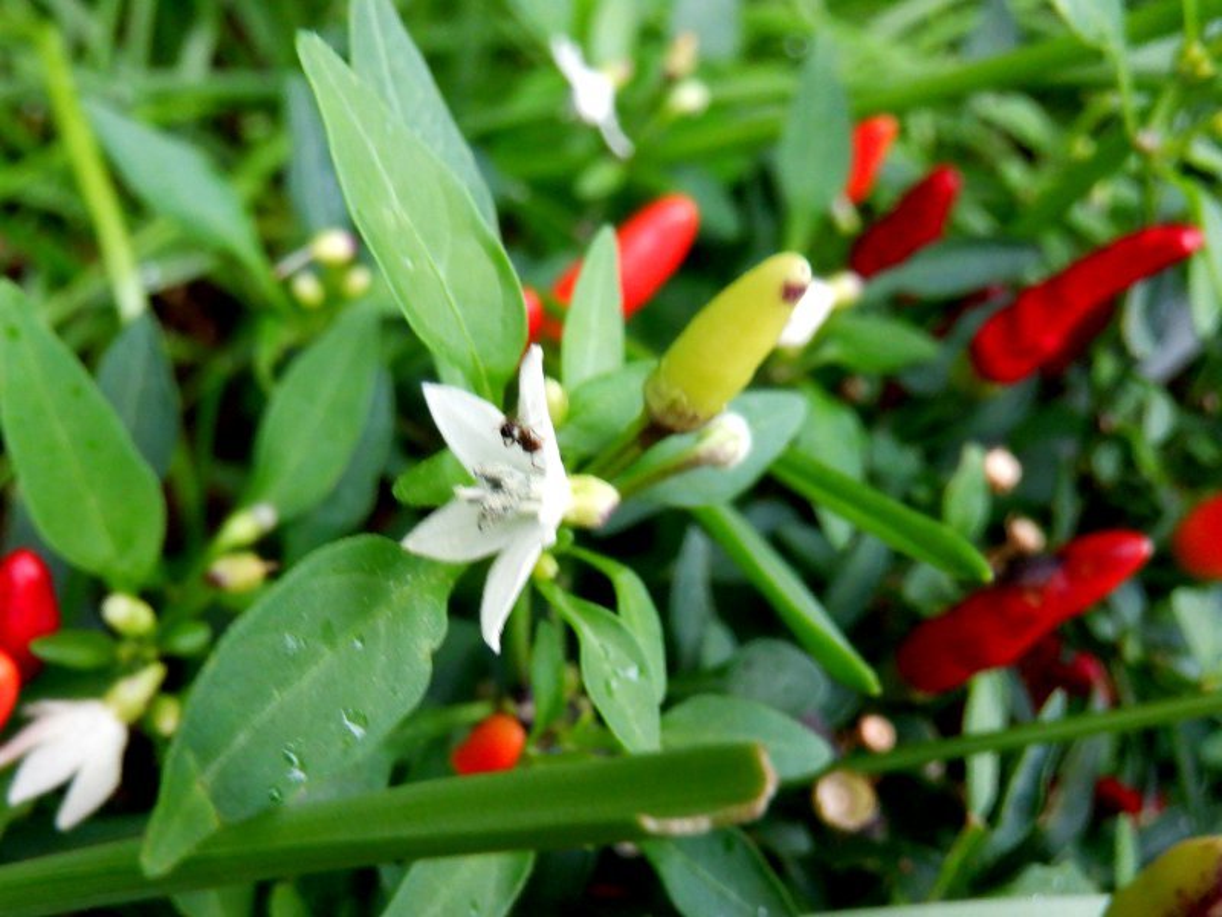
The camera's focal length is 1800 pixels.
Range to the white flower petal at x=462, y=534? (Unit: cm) 12.9 centimetres
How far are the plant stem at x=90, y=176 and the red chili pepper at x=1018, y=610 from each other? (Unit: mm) 113 millimetres
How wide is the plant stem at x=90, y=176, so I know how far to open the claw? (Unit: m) 0.004 metres
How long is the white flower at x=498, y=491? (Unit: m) 0.021 metres
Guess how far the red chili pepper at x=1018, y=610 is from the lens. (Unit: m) 0.166 metres
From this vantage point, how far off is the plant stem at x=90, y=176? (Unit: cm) 20.3 centimetres
